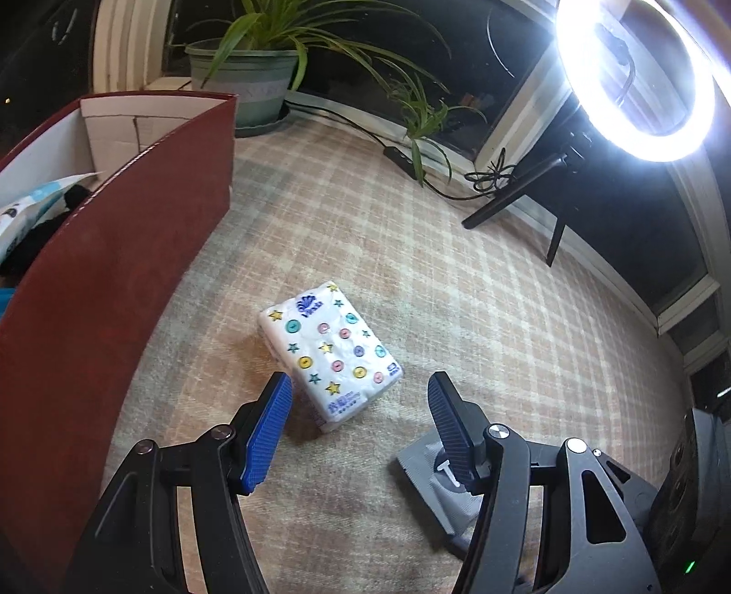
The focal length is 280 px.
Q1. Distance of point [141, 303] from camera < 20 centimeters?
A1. Yes

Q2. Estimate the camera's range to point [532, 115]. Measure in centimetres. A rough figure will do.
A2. 28

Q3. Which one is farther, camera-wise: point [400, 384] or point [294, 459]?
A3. point [400, 384]

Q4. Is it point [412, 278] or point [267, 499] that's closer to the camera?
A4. point [267, 499]

